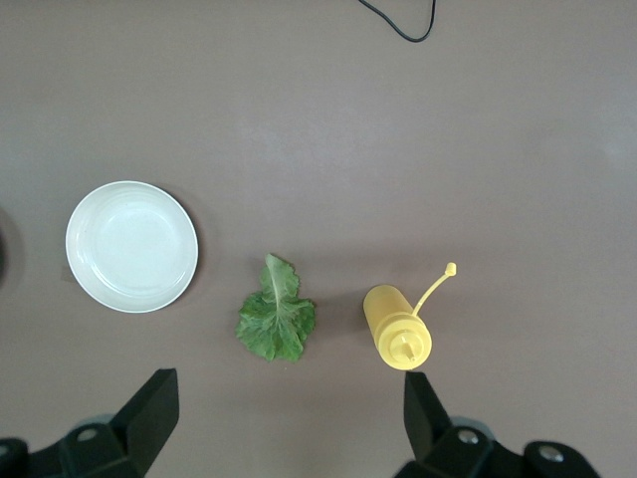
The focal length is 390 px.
Input: From this view, does the lettuce leaf appear wider than 20 cm? Return JSON.
Output: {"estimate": false}
Input: If the robot picked up the lettuce leaf, which horizontal direction would it need to carry it to reach the yellow squeeze bottle? Return JSON.
Output: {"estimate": "right"}
